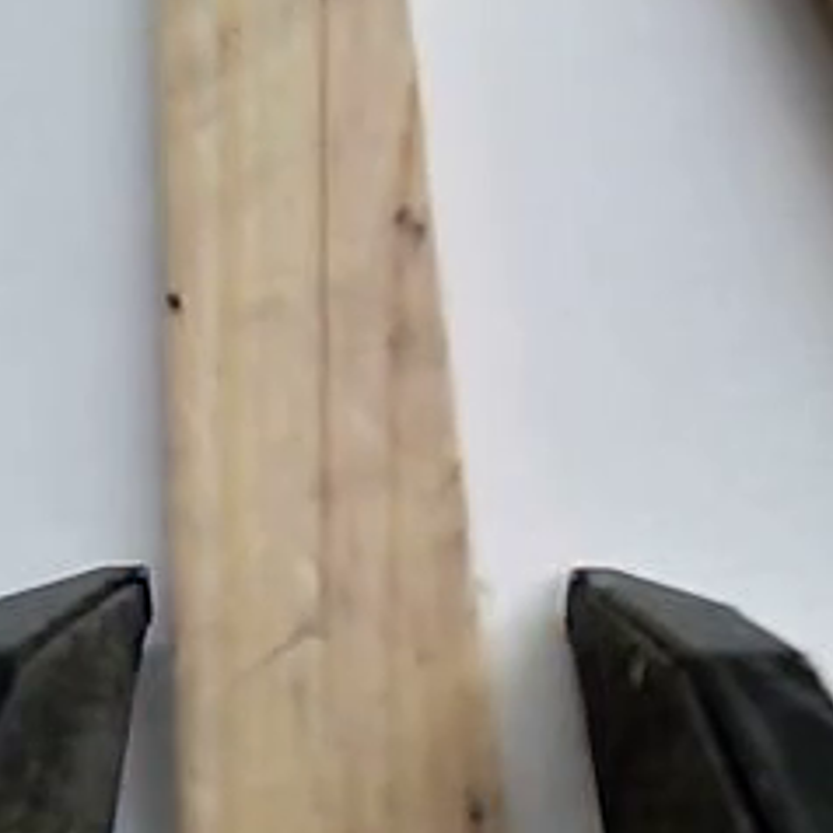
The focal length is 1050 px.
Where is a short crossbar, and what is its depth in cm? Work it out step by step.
Location: (327, 281)
Edges: (166, 336), (443, 320)
Span in pixels = sqrt((443 - 166)^2 + (336 - 320)^2) = 277 px
Physical span: about 2.7 cm
Depth = focal length * physical span / span in pixels = 1050 * 2.7 / 277 = 10.2 cm
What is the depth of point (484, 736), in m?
0.09
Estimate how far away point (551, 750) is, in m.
0.10
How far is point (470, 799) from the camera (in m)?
0.09
